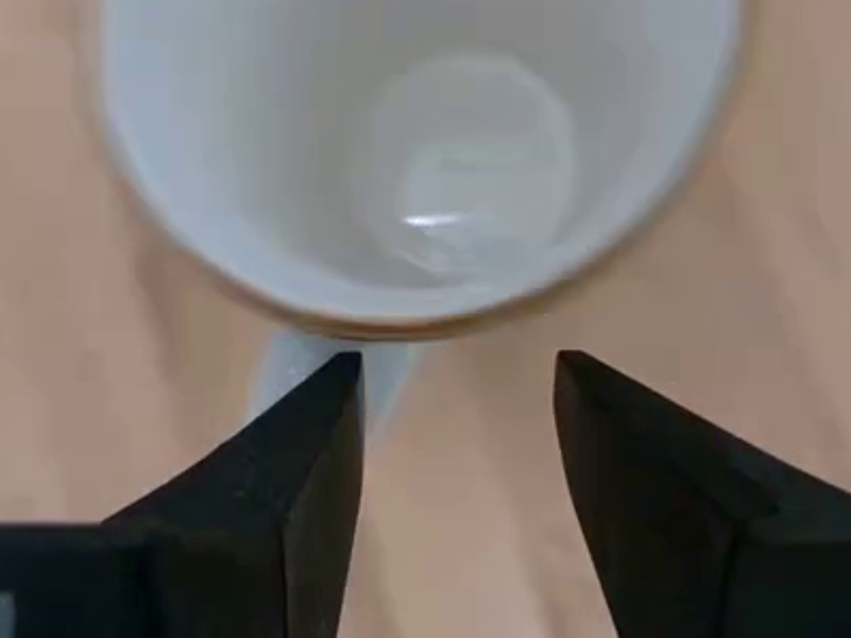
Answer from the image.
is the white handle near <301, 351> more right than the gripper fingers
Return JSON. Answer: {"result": false}
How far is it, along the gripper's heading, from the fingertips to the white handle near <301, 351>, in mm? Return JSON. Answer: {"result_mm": 93}
